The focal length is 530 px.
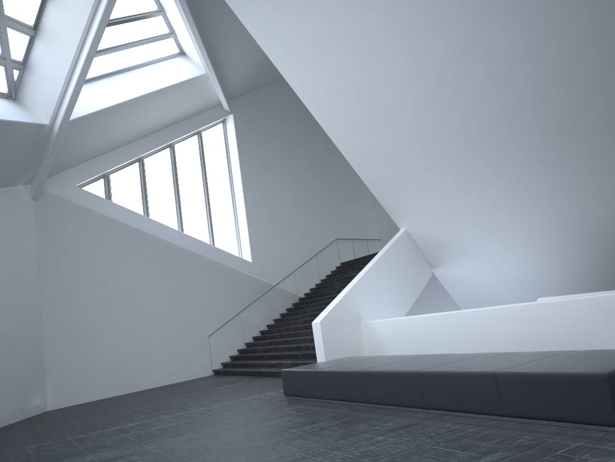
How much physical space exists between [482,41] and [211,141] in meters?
13.3

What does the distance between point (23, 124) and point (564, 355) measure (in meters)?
11.8

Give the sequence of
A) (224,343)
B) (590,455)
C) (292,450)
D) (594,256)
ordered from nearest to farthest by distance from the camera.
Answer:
(590,455)
(292,450)
(594,256)
(224,343)

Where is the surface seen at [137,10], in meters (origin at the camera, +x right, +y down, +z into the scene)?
(-4.65, -6.01, 14.54)

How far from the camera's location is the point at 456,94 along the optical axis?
10378 mm

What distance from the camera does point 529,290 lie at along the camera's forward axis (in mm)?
15853

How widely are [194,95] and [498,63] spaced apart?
11678 mm

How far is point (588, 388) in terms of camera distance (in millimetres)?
4567

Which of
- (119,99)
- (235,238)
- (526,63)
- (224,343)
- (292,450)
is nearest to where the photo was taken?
(292,450)

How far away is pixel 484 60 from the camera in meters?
9.27

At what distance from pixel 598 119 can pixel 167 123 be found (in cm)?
1345

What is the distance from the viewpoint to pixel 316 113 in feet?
45.9

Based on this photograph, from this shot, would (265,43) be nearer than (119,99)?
Yes

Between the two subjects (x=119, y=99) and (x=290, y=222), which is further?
(x=290, y=222)

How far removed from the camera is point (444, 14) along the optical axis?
8901 mm

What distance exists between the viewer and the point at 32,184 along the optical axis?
14344mm

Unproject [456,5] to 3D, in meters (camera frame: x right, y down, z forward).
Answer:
(2.41, -3.64, 8.62)

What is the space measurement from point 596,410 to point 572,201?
7690mm

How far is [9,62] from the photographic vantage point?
1197cm

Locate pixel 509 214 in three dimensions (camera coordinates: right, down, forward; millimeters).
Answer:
(4912, -401, 12946)

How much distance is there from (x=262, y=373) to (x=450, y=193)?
690cm

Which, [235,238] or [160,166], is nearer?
[160,166]

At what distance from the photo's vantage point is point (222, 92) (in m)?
18.8
